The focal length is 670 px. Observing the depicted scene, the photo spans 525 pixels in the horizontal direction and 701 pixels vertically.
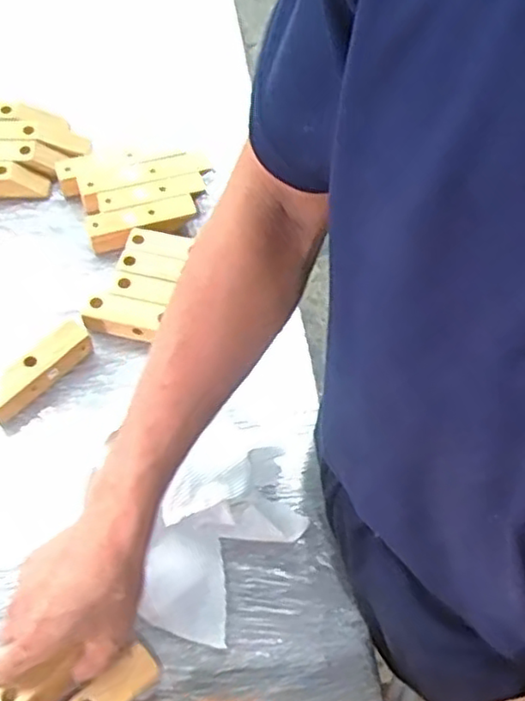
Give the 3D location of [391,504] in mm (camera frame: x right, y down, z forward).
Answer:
(66, 79, 339)

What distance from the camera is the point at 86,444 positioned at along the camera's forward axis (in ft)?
1.747

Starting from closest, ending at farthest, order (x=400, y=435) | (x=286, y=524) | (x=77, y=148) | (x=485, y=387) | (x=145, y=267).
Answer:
(x=485, y=387), (x=400, y=435), (x=286, y=524), (x=145, y=267), (x=77, y=148)

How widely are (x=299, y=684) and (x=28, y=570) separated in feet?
0.653

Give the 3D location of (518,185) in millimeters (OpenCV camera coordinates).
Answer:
(78, -50, 208)

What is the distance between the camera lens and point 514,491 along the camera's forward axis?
263 mm

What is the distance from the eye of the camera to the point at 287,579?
19.20 inches

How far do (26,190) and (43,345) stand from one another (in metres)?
0.192

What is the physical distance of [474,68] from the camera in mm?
212

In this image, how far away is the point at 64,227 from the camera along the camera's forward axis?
642 millimetres

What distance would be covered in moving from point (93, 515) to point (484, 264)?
0.271 m

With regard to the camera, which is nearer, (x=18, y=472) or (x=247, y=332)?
(x=247, y=332)

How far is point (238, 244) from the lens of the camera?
1.240ft

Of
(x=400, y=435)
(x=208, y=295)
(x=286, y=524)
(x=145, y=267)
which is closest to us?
(x=400, y=435)

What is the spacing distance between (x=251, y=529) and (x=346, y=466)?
0.505 feet

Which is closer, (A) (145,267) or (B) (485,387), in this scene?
(B) (485,387)

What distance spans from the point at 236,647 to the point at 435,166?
0.359 meters

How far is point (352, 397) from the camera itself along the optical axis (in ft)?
1.106

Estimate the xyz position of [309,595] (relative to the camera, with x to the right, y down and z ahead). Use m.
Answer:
(0.034, 0.180, 0.484)

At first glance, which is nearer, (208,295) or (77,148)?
(208,295)

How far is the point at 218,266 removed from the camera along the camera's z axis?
0.380 m

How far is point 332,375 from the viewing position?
360mm

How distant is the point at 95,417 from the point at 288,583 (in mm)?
202
